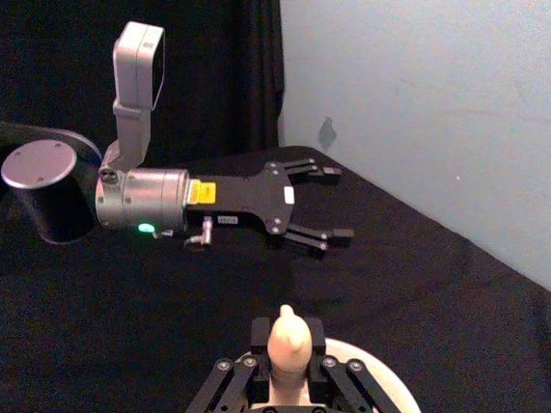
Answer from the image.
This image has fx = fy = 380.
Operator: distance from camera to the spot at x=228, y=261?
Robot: 48.2 cm
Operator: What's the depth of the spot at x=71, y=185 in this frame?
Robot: 31.2 cm
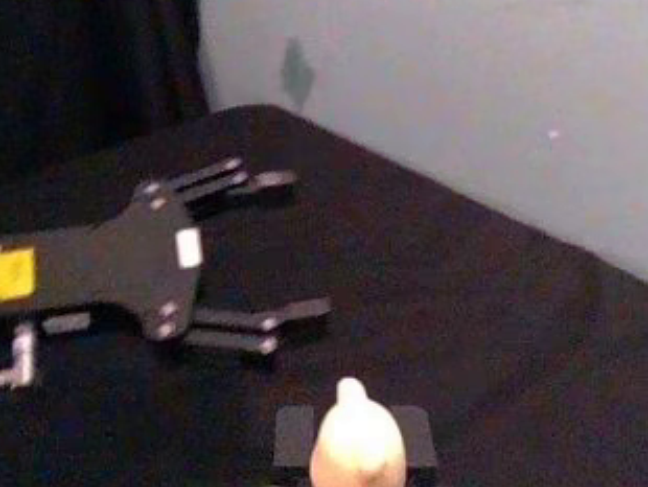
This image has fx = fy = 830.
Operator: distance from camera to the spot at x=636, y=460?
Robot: 40.2 cm
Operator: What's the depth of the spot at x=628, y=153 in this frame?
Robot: 50.0 cm
